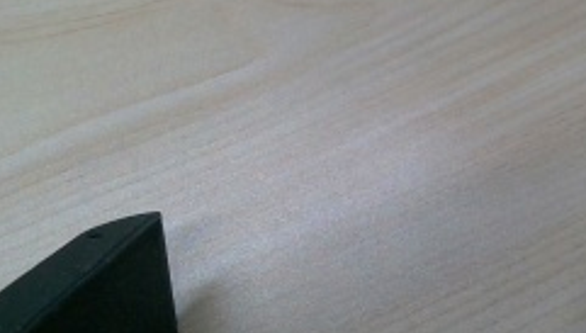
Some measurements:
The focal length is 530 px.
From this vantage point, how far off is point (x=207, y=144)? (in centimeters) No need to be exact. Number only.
16
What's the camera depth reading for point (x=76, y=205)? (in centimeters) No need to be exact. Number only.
16
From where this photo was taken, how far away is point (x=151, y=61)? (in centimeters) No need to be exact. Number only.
18
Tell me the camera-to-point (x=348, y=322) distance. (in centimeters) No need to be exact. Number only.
13
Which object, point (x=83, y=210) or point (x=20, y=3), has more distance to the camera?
point (x=20, y=3)
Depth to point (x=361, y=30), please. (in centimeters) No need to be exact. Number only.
18
